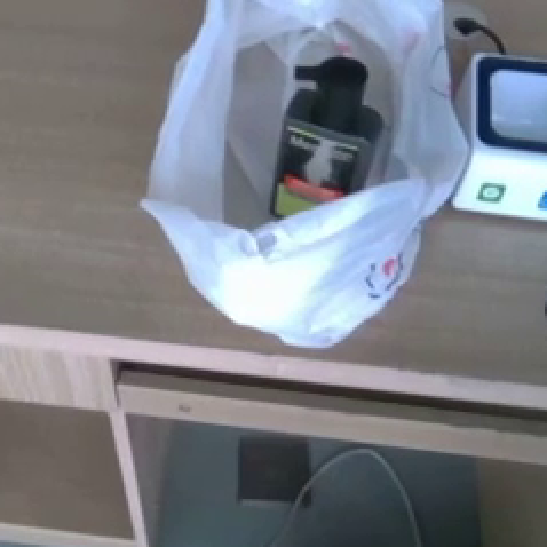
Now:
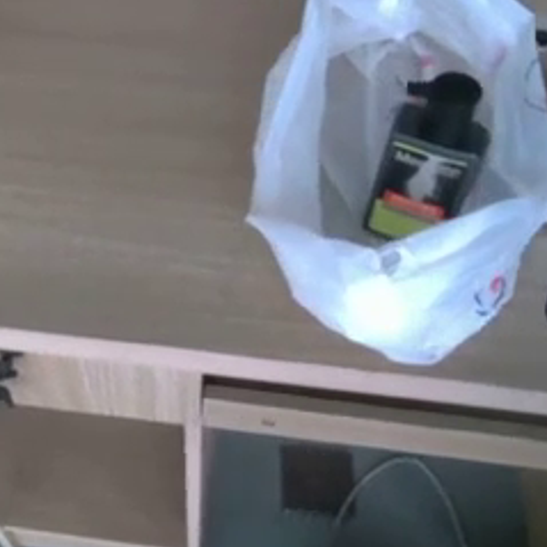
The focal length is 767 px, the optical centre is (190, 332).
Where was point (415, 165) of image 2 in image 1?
[309, 150]
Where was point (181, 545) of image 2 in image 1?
[129, 535]
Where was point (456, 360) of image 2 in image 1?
[355, 344]
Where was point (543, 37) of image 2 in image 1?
[466, 26]
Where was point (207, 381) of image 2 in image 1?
[121, 366]
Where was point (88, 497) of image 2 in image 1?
[40, 488]
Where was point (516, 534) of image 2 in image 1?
[469, 524]
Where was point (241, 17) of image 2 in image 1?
[168, 7]
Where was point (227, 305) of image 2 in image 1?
[130, 290]
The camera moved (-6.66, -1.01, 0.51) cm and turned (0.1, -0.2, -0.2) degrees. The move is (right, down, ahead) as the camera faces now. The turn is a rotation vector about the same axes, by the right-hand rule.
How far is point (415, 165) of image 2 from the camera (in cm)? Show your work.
Same point in image 1: (309, 150)
Lens distortion: small
Without the rotation = (309, 150) rotated by (-0.1, 0.2, 0.2) degrees = (312, 152)
Disparity in x = 312 - 415 = -103 px
Pixels from centre = 312 - 190 = 122 px
Depth = (focal length * move right - pixels from centre * move ahead) / disparity = (767 * (-6.66) - 122 * 0.51) / (-103) = (-5108.22 - 62.22) / (-103) = -5170.44 / (-103) = 50.2 cm
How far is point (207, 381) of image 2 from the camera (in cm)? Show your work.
Same point in image 1: (121, 366)
Lens distortion: small
Without the rotation = (121, 366) rotated by (-0.1, 0.2, 0.2) degrees = (124, 367)
Disparity in x = 124 - 207 = -83 px
Pixels from centre = 124 - 190 = -66 px
Depth = (focal length * move right - pixels from centre * move ahead) / disparity = (767 * (-6.66) - (-66) * 0.51) / (-83) = (-5108.22 - (-33.66)) / (-83) = -5074.56 / (-83) = 61.1 cm
